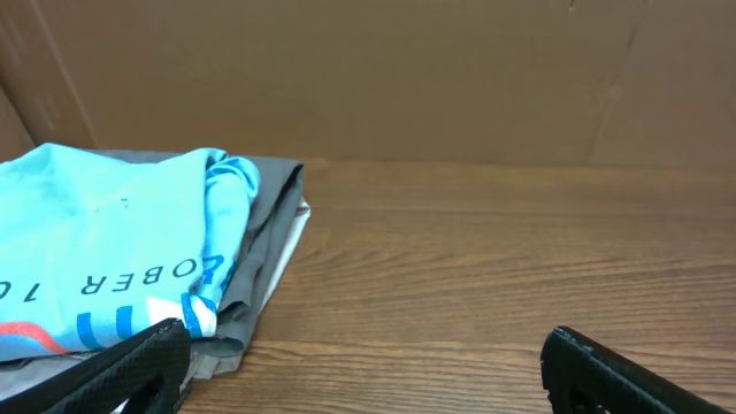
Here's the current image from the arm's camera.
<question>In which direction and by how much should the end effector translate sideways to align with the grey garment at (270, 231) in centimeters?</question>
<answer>9.2cm to the left.</answer>
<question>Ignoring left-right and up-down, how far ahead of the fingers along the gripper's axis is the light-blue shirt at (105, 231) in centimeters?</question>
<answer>~15.0cm.</answer>
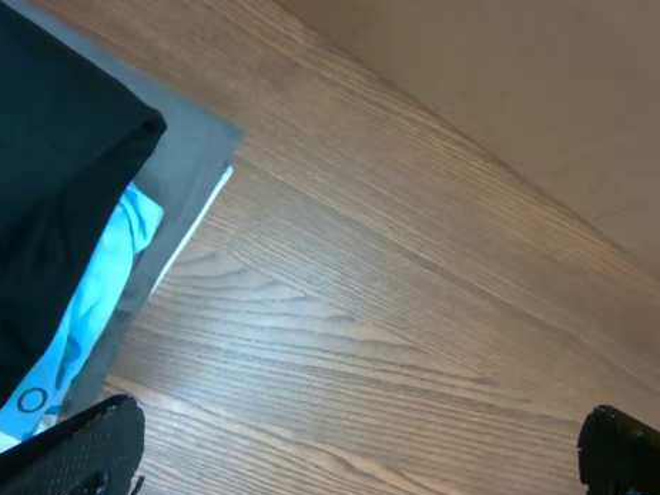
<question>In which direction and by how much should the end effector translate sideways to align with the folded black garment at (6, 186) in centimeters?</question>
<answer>18.6cm to the left.</answer>
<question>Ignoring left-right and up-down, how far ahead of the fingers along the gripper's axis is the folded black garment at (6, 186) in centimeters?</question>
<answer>~15.8cm.</answer>
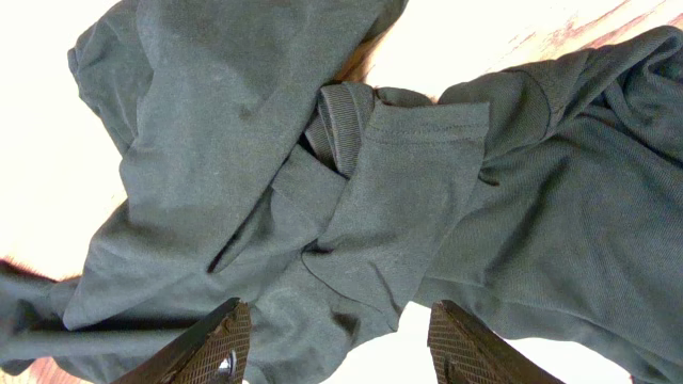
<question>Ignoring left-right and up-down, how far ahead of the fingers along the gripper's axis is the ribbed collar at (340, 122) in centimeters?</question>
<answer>~10.7cm.</answer>
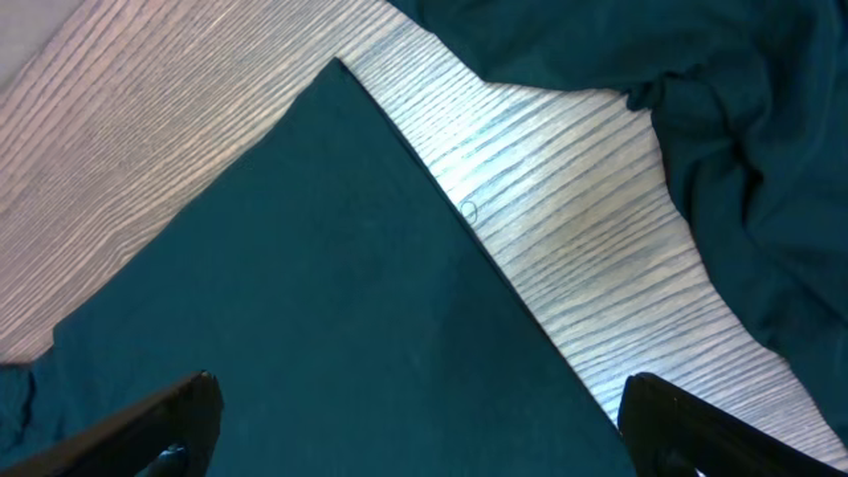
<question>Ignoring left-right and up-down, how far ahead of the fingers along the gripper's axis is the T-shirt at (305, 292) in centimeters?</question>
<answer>~19.4cm.</answer>
